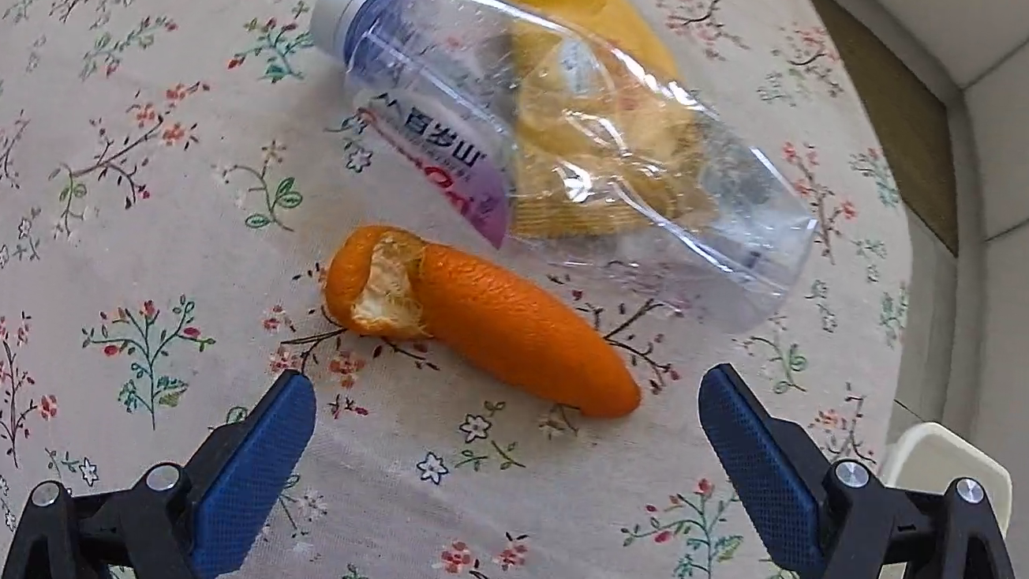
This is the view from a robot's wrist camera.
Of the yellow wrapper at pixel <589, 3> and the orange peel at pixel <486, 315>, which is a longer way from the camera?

The yellow wrapper.

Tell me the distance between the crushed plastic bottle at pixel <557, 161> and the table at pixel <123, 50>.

20.2 centimetres.

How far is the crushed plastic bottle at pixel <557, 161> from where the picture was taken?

15.0 centimetres.

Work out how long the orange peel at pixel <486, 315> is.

9.3 centimetres.

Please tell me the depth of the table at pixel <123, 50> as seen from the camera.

15.9 centimetres.

